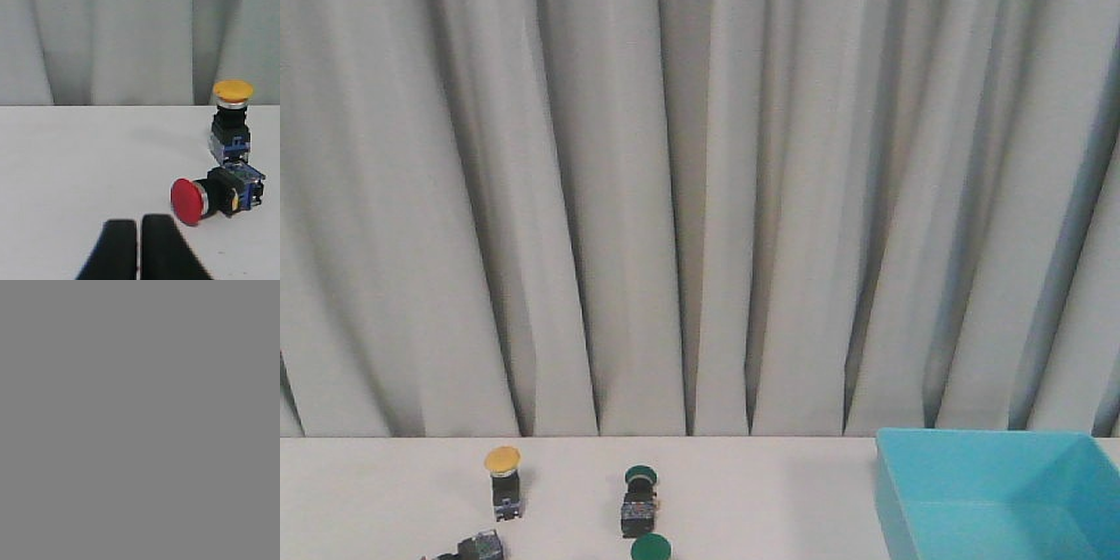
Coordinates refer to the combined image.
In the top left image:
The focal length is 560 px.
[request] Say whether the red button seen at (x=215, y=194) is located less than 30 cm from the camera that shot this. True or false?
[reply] false
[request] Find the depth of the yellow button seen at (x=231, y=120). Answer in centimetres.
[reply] 52.9 cm
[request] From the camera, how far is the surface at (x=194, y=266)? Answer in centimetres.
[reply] 9.4 cm
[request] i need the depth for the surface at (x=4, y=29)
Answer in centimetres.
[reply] 62.2 cm
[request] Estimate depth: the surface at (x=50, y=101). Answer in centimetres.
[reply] 67.9 cm
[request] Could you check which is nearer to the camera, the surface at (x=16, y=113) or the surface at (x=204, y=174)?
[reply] the surface at (x=204, y=174)
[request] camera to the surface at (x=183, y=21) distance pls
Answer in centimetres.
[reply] 61.8 cm
